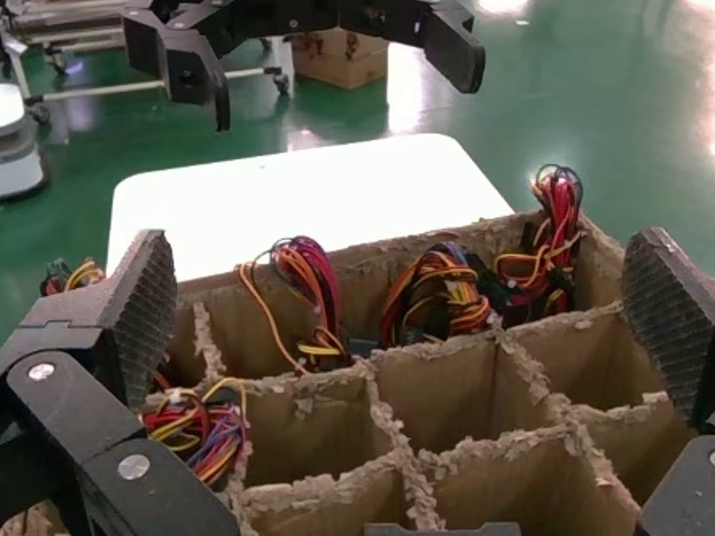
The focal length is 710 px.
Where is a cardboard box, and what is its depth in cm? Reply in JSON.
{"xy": [337, 55], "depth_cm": 290.0}
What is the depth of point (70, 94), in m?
2.93
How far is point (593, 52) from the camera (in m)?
3.30
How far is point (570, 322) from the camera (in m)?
0.46
